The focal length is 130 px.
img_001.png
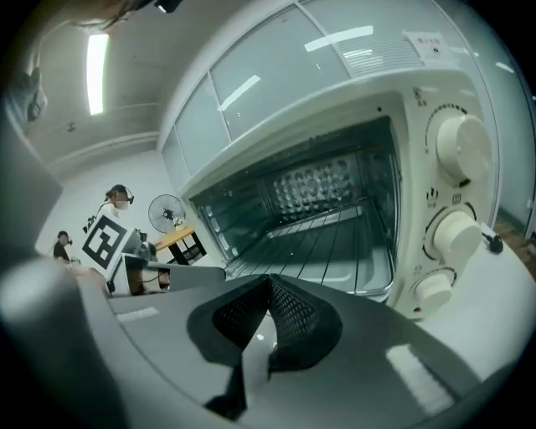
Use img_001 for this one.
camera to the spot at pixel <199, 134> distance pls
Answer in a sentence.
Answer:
The spot at pixel <199, 134> sits about 1275 mm away.
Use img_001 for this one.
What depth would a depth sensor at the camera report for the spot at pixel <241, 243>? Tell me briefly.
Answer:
Roughly 334 mm from the viewpoint.
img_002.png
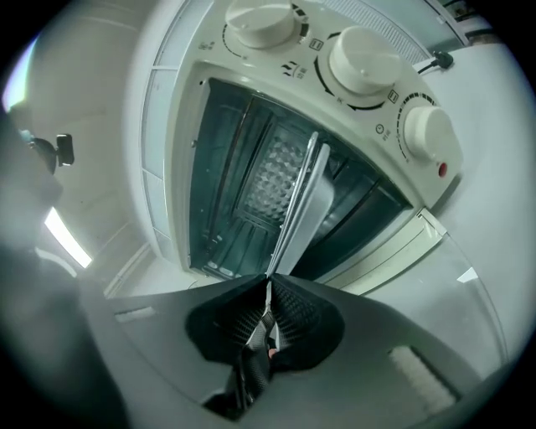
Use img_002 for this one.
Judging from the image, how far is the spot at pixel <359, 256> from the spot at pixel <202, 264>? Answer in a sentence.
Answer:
My estimate is 296 mm.
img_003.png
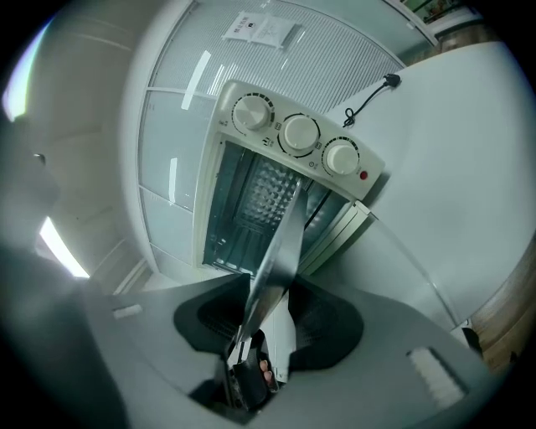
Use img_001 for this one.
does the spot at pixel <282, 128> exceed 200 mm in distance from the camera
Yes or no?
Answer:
No
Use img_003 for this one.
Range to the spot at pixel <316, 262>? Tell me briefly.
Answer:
About 217 mm.
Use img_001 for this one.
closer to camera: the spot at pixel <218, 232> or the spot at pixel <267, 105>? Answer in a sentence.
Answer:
That's the spot at pixel <218, 232>.
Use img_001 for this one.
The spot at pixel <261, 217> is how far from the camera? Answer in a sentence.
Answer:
The depth is 412 mm.
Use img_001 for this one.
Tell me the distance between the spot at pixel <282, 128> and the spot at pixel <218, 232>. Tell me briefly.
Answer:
Roughly 259 mm.
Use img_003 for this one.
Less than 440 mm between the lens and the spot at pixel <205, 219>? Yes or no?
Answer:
Yes
